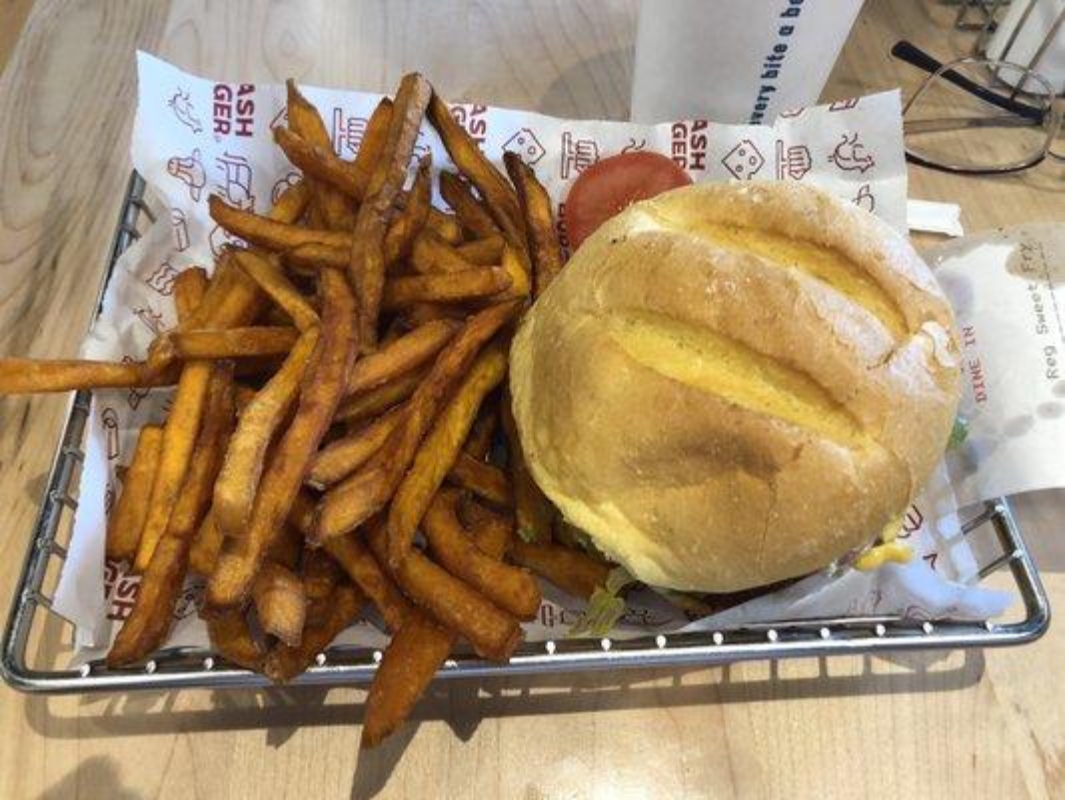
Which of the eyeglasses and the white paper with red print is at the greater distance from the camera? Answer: eyeglasses
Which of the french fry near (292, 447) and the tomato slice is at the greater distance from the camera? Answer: tomato slice
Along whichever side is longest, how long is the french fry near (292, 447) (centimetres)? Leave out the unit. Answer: 8.4
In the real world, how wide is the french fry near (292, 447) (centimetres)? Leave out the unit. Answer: 0.9
